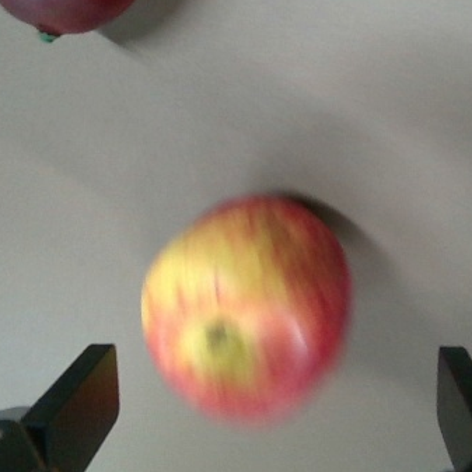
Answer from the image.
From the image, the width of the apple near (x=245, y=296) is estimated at 0.074m.
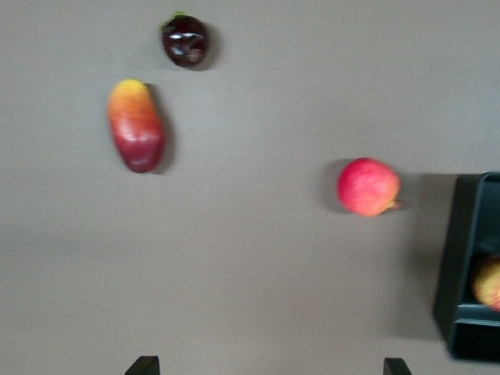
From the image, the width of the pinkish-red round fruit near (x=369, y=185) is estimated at 0.077m.
